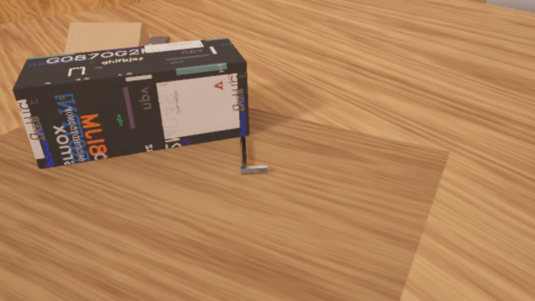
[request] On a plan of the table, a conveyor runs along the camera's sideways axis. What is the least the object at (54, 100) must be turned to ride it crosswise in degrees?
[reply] 73
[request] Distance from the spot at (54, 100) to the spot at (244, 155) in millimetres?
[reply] 132
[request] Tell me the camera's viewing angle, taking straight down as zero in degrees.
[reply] 59
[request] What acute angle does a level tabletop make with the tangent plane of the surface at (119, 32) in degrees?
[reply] 40
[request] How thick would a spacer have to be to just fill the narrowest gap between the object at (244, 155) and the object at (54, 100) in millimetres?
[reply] 8
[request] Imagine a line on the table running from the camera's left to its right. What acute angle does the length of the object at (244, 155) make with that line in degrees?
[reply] 86
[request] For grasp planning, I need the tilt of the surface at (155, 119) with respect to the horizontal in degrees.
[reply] 90
